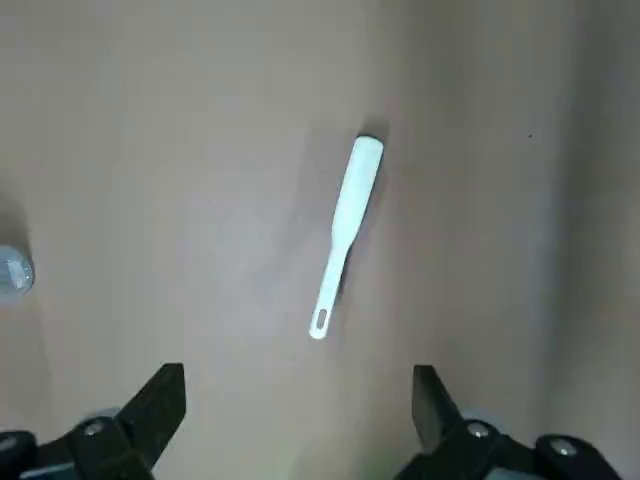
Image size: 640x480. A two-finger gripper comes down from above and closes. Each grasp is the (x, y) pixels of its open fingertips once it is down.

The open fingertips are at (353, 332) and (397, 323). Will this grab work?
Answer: No

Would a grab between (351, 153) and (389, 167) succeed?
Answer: No

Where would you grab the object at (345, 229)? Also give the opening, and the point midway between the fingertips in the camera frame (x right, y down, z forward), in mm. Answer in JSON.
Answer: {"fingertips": [[323, 228], [361, 238]], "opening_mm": 56, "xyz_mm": [30, -17, 556]}

